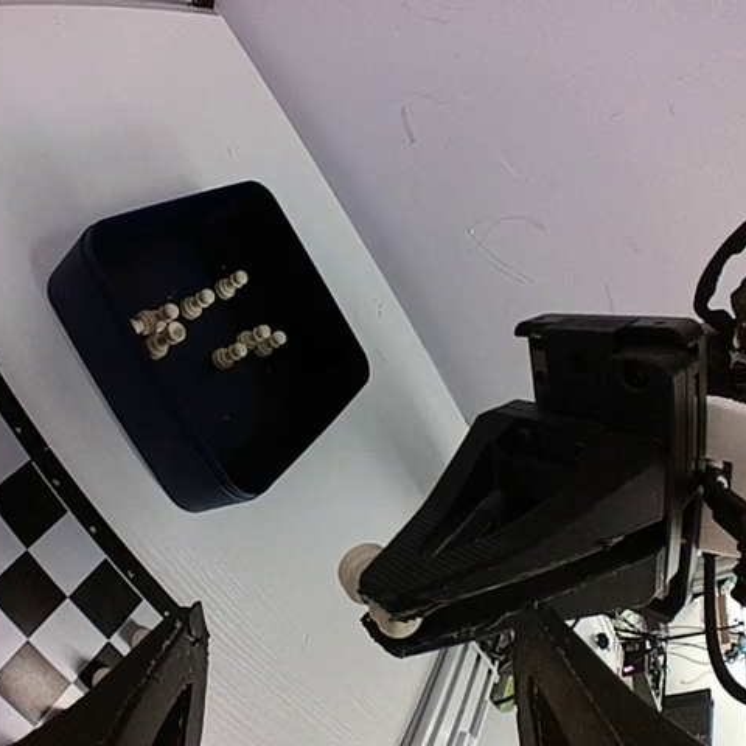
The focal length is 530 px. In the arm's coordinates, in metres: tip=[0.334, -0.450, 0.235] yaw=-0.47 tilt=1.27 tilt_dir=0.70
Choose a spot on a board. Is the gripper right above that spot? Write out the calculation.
Board: at (11, 594)
Spot straight below the gripper: (31, 633)
Offset right in the image: about -0.015 m
Offset up in the image: about 0.016 m
Image right, in the arm's axes = (cos(yaw), sin(yaw)) = (cos(-0.47), sin(-0.47)) = (0.892, -0.453)
Image up, in the arm's axes = (-sin(yaw), cos(yaw)) = (0.453, 0.892)
Move = offset right * image right + offset up * image up = -0.015 * (0.892, -0.453) + 0.016 * (0.453, 0.892) = (-0.006, 0.021) m
Goal = tip + move = (0.334, -0.450) + (-0.006, 0.021) = (0.328, -0.429) m
Distance to move = sqrt((-0.006)^2 + 0.021^2) = 0.022 m
Lined up (within 0.02 m)? 0.022 >= 0.02, so no
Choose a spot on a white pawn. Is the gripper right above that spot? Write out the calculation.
White pawn: at (226, 356)
Spot straight below the gripper: (31, 633)
Offset right in the image: about 0.084 m
Offset up in the image: about 0.210 m
Image right, in the arm's axes = (cos(yaw), sin(yaw)) = (cos(-0.47), sin(-0.47)) = (0.892, -0.453)
Image up, in the arm's axes = (-sin(yaw), cos(yaw)) = (0.453, 0.892)
Move = offset right * image right + offset up * image up = 0.084 * (0.892, -0.453) + 0.210 * (0.453, 0.892) = (0.170, 0.149) m
Goal = tip + move = (0.334, -0.450) + (0.170, 0.149) = (0.504, -0.301) m
Distance to move = sqrt(0.170^2 + 0.149^2) = 0.226 m
Lined up (within 0.02 m)? 0.226 >= 0.02, so no
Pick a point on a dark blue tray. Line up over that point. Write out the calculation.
Dark blue tray: at (139, 260)
Spot straight below the gripper: (31, 633)
Offset right in the image: about 0.001 m
Offset up in the image: about 0.250 m
Image right, in the arm's axes = (cos(yaw), sin(yaw)) = (cos(-0.47), sin(-0.47)) = (0.892, -0.453)
Image up, in the arm's axes = (-sin(yaw), cos(yaw)) = (0.453, 0.892)
Move = offset right * image right + offset up * image up = 0.001 * (0.892, -0.453) + 0.250 * (0.453, 0.892) = (0.114, 0.223) m
Goal = tip + move = (0.334, -0.450) + (0.114, 0.223) = (0.448, -0.227) m
Distance to move = sqrt(0.114^2 + 0.223^2) = 0.250 m
Lined up already (within 0.02 m)? 0.250 >= 0.02, so no
